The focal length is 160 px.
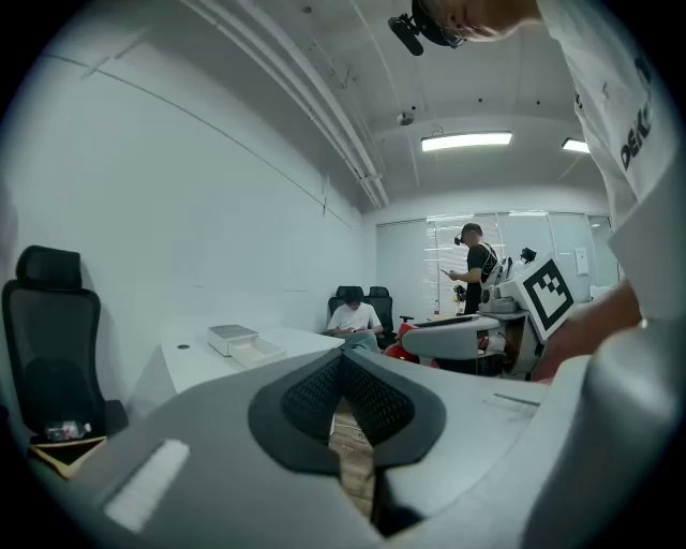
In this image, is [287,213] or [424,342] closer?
[424,342]

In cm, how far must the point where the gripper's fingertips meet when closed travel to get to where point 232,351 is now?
78.2

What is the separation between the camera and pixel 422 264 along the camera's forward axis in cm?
265.6

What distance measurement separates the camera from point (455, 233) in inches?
97.15

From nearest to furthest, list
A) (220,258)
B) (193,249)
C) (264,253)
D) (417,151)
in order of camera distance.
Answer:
1. (193,249)
2. (220,258)
3. (264,253)
4. (417,151)

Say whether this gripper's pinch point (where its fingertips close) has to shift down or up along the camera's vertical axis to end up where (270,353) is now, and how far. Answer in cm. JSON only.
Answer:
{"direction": "down", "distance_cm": 34.0}

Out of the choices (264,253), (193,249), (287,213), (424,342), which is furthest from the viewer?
(287,213)

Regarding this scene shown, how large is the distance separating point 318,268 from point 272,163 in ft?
3.884

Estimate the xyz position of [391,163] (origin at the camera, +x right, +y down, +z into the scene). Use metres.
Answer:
(0.995, -2.244, 2.912)

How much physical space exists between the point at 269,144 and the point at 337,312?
6.106 ft

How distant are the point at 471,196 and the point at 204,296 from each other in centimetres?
381.5

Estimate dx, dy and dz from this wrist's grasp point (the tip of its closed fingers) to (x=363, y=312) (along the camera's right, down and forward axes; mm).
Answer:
(225, 420, 1714)

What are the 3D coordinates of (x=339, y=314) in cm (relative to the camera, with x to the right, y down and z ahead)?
(-5.0, 48.9, 179.5)

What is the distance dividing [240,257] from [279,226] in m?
0.466

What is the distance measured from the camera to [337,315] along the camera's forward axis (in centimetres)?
179.7

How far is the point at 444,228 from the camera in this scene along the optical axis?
2552 millimetres

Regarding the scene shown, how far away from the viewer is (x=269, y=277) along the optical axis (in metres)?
1.241

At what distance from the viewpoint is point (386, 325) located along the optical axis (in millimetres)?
2233

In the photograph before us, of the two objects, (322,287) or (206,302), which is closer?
(206,302)

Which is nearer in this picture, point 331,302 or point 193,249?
point 193,249

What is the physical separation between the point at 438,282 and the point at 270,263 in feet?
8.338

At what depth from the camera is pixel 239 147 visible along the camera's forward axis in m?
0.926

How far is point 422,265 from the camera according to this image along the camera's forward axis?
265.3 centimetres

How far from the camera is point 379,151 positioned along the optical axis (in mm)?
2666

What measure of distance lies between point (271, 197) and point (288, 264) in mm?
609

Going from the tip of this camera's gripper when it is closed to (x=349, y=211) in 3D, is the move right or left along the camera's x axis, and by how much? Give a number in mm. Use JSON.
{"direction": "right", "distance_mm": 102}

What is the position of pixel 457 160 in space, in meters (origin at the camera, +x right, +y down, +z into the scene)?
(2.278, -2.243, 2.468)
